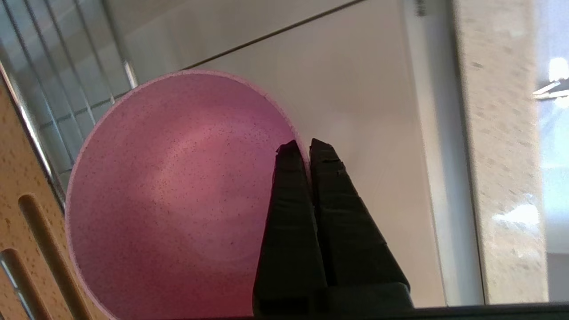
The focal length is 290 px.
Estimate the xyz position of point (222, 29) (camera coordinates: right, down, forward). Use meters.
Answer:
(-0.059, -0.132, 0.280)

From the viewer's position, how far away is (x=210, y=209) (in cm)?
18.9

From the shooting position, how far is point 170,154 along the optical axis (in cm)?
18.9

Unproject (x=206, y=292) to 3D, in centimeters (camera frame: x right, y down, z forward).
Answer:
(-4.5, 7.3, 16.6)

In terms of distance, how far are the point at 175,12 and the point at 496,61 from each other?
287 millimetres

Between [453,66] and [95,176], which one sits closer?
[95,176]

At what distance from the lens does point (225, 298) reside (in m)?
0.162

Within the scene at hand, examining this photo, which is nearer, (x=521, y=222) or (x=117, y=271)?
(x=117, y=271)

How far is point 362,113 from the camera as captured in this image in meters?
0.258

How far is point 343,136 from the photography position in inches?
10.73

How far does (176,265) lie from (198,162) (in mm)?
65

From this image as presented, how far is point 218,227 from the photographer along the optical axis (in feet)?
0.615

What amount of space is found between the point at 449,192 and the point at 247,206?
0.173 meters

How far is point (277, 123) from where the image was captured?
0.170 metres

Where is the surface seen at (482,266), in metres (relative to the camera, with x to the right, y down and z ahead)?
(0.174, 0.088, 0.250)

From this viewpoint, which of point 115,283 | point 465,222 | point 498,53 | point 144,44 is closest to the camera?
point 115,283

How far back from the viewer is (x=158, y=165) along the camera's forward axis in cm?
18.8

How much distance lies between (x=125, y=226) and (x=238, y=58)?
19.0 centimetres

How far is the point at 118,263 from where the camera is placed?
0.158 metres

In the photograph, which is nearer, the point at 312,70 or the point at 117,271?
the point at 117,271

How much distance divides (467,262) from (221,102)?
250mm

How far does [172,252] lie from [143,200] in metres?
0.038

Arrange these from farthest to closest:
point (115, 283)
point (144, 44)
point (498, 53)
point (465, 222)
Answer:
point (144, 44)
point (465, 222)
point (498, 53)
point (115, 283)
